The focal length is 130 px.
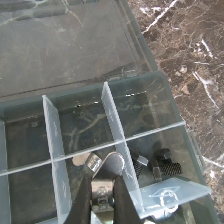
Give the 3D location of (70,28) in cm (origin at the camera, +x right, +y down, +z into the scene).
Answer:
(-7.5, -13.9, 21.9)

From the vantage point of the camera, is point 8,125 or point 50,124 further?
point 8,125

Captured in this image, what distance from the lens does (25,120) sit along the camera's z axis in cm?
16.9

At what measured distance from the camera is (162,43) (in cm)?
24.0

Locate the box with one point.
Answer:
[173, 104]

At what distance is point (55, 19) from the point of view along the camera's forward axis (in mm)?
218

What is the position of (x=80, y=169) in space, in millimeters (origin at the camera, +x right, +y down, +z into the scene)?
(-44, 72, 168)

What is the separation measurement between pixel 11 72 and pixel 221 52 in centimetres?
37.4

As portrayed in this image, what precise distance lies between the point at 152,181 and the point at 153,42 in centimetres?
21.9

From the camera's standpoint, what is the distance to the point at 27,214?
0.15 m

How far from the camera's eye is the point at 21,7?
8.36 inches

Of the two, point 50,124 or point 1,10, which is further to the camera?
point 1,10

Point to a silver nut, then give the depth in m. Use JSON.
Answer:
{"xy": [115, 162], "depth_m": 0.089}

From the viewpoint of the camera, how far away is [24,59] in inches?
7.59

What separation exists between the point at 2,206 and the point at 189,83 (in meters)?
0.31

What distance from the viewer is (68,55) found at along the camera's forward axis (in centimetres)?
20.6

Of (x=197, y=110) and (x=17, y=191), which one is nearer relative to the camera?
(x=17, y=191)

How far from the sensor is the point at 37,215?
14.8 centimetres

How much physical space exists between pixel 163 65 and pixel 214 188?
0.19 metres
